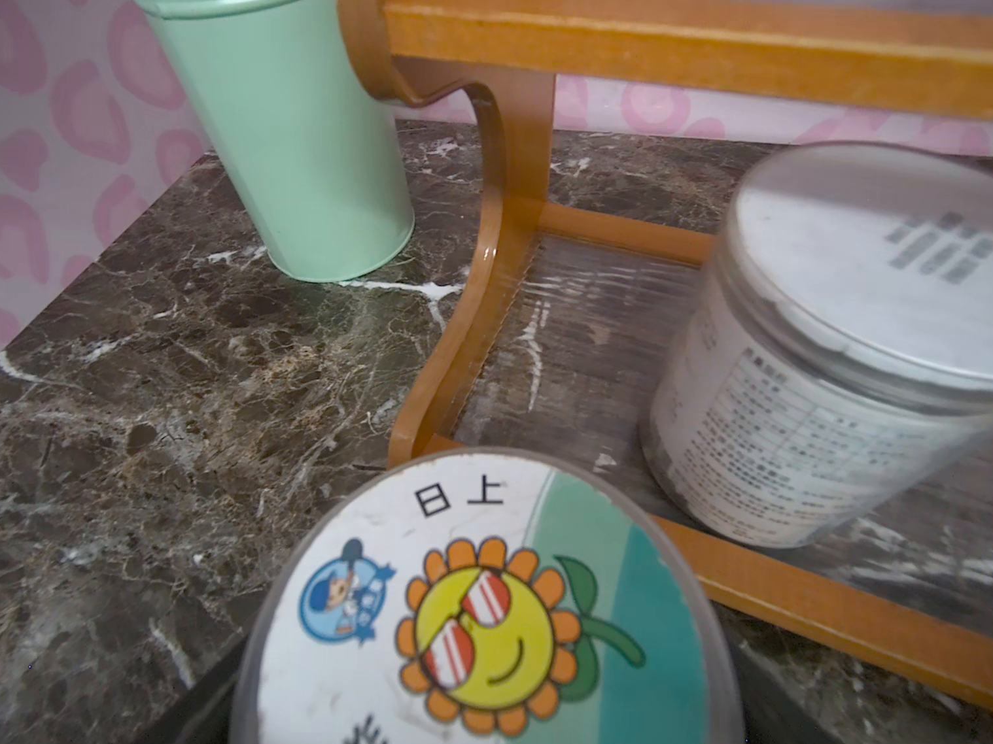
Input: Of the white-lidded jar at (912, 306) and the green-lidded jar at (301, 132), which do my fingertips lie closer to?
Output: white-lidded jar
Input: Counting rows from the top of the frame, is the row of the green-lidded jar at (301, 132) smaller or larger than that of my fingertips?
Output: smaller
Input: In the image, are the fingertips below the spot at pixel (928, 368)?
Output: yes
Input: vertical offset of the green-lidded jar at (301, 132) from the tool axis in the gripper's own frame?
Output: 0.097 m up
